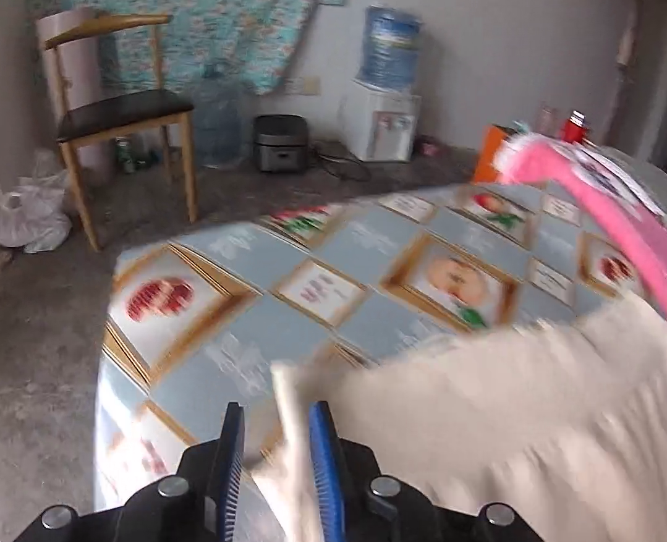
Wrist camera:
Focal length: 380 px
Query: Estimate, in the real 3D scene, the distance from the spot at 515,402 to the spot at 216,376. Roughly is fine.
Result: Approximately 22 cm.
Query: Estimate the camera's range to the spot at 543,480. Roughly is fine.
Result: Approximately 19 cm.
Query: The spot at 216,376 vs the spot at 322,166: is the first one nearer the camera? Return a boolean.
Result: True
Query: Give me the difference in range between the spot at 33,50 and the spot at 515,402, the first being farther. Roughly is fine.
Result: Approximately 77 cm.
